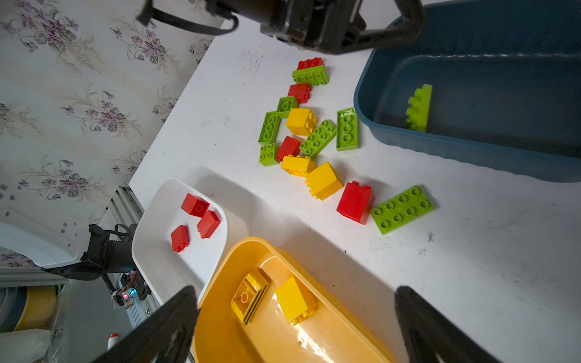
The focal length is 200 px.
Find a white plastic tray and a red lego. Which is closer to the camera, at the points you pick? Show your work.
White plastic tray: pixel (170, 270), depth ≈ 39.1 cm
Red lego: pixel (358, 198), depth ≈ 24.9 cm
Compare the depths: 24.9 < 39.1
Closer: red lego
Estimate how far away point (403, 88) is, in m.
0.295
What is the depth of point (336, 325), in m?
0.245
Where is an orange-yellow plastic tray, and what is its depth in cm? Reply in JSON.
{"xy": [329, 338], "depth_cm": 24.3}
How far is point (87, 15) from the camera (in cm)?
51.2
